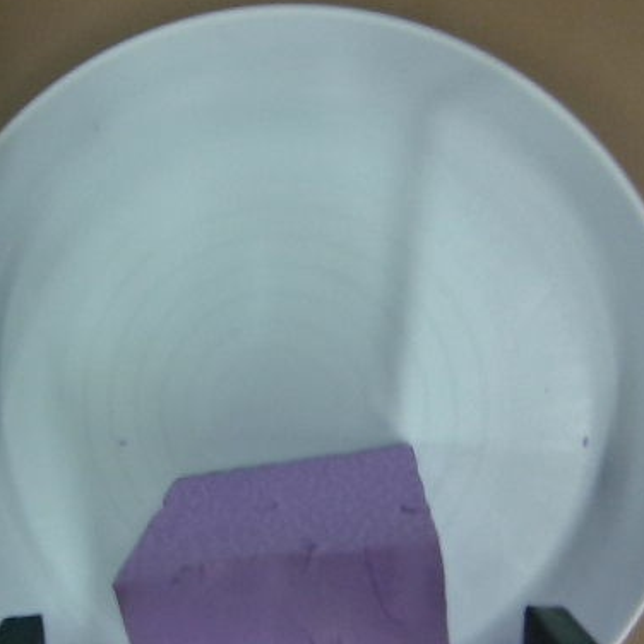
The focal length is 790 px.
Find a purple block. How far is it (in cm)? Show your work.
Location: (304, 600)
Edges: (129, 636), (443, 597)
Apparent span = sqrt((443 - 129)**2 + (636 - 597)**2) = 316 px
Physical span ~ 6.4 cm
Depth = focal length * physical span / apparent span = 790 * 6.4 / 316 = 16.0 cm
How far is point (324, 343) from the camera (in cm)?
20.4
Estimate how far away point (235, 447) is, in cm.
21.1
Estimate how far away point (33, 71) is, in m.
0.208
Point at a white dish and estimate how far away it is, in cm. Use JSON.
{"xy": [180, 225], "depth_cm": 20.4}
